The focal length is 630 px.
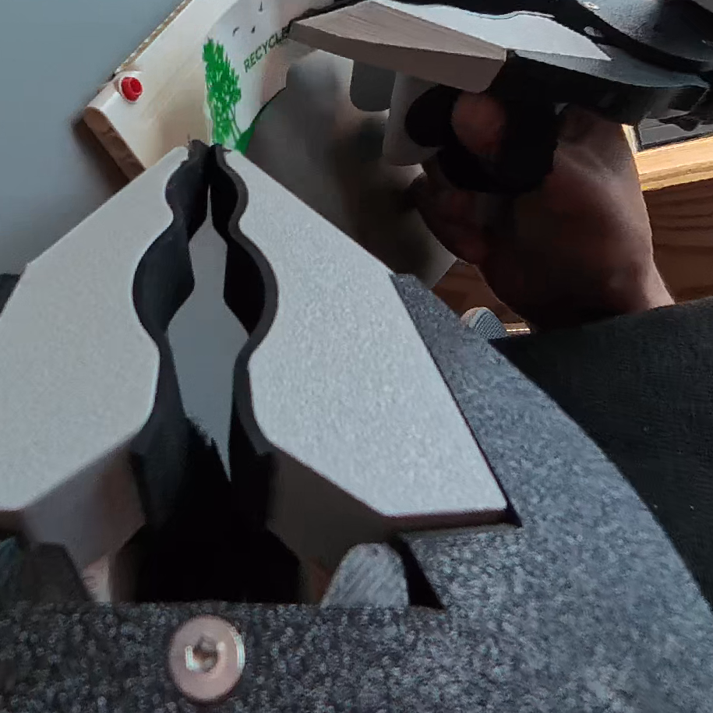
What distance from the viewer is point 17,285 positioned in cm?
8.5

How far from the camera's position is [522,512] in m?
0.075

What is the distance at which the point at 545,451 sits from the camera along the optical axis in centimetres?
8.1

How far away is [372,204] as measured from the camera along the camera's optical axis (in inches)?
10.57

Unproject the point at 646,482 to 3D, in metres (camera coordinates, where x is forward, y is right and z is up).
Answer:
(0.223, 0.080, -0.031)

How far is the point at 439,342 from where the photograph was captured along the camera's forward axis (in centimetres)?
9.1

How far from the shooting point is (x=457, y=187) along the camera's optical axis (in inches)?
10.22

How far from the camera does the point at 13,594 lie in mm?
60

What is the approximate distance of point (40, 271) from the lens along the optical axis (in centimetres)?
8.8

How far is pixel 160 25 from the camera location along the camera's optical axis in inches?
6.07
